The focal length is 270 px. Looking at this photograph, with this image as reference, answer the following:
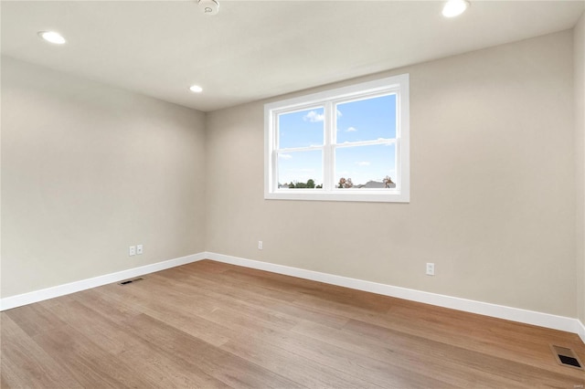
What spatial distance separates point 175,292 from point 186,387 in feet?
5.57

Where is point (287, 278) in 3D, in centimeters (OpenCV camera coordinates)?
(-7, 115, 372)

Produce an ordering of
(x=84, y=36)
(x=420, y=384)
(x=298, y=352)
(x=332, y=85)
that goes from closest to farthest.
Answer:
(x=420, y=384) < (x=298, y=352) < (x=84, y=36) < (x=332, y=85)

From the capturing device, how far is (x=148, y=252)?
13.0 feet

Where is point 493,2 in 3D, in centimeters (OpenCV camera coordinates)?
(145, -139, 195)

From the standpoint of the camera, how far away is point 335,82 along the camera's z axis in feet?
11.2

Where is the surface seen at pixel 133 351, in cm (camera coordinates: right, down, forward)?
(-118, 116, 200)

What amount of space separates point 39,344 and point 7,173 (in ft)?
5.85

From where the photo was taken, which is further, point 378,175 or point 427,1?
point 378,175

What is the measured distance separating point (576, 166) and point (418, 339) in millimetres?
1931

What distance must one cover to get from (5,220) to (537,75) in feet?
17.1

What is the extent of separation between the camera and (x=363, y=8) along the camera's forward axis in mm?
2008

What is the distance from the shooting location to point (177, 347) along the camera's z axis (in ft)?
6.73

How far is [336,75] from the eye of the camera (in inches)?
125

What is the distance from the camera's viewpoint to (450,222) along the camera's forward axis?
2.74 metres

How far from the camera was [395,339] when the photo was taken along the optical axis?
216cm

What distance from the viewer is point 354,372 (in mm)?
1771

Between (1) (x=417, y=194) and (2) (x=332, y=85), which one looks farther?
(2) (x=332, y=85)

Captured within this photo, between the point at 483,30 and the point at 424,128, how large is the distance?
3.05 ft

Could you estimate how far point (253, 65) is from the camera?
293 centimetres

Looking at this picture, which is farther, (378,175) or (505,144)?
(378,175)

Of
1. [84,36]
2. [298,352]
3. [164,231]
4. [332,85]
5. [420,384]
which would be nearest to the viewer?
[420,384]

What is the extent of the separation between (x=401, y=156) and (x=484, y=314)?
1.73 metres
